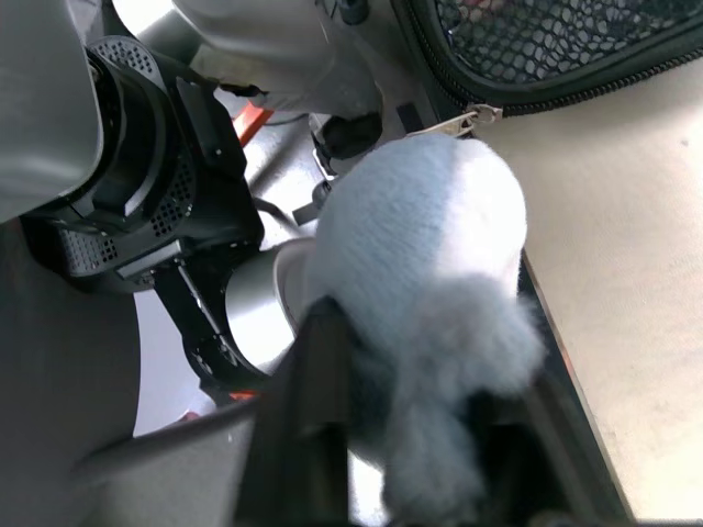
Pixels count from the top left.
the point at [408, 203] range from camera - 0.083 metres
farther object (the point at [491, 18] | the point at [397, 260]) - the point at [491, 18]
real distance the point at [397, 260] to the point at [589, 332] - 0.130 metres
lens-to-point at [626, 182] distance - 0.172 metres
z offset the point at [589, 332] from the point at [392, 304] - 0.093 metres
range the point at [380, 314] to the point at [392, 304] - 0.003 metres
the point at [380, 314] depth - 0.077 metres
